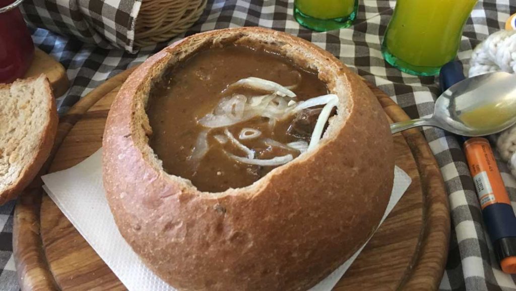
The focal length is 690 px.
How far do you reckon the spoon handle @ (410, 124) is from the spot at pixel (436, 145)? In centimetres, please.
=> Around 3.5 cm.
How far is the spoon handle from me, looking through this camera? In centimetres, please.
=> Around 47.0 cm.
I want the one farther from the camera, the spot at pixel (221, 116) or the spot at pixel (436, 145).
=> The spot at pixel (436, 145).
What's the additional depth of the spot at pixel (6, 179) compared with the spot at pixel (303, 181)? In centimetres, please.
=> Around 8.1 cm.
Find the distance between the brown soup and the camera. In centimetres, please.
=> Around 41.8 cm.
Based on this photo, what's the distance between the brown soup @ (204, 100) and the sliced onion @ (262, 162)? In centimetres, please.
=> Around 6.1 cm.
